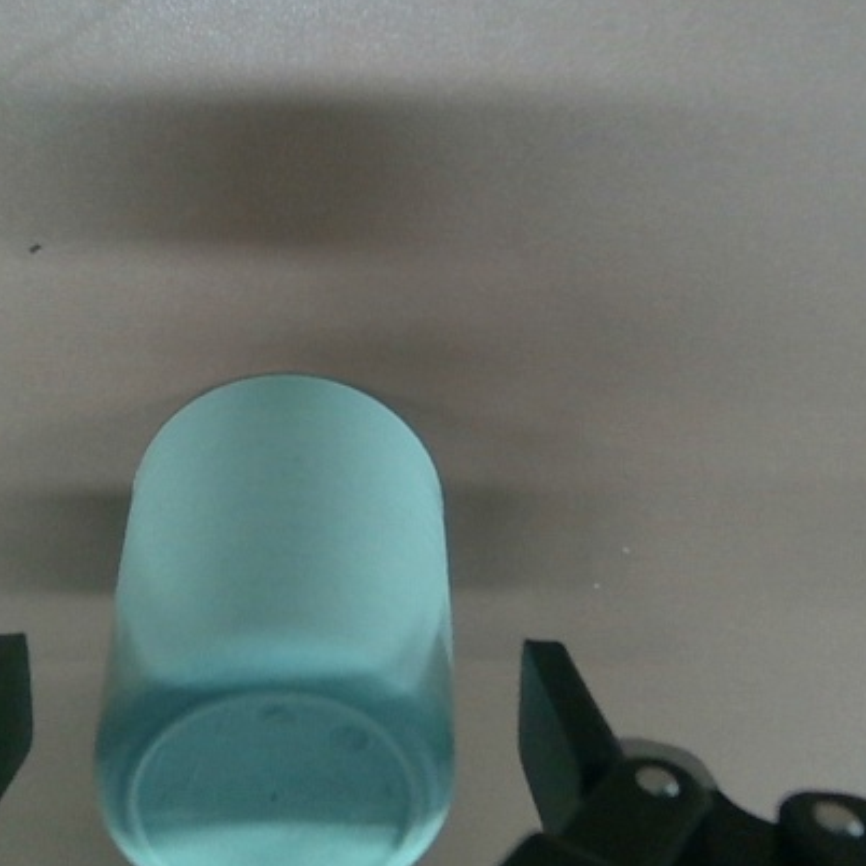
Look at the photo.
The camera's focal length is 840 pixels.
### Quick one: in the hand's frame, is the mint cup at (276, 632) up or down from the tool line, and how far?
2.5 centimetres up

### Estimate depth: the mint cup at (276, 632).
11.9 centimetres

